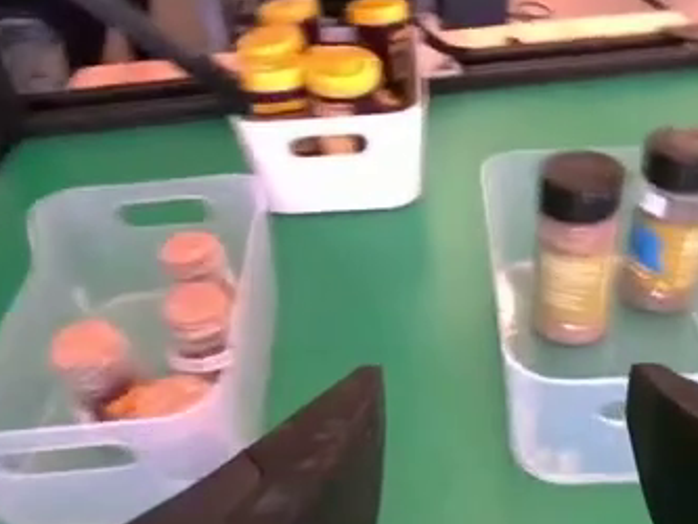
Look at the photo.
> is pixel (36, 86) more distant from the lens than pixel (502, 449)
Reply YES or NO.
YES
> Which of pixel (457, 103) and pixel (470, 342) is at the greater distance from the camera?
pixel (457, 103)
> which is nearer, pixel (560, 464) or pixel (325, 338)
pixel (560, 464)
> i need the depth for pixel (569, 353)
387 millimeters
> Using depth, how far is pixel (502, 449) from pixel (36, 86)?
676 millimeters
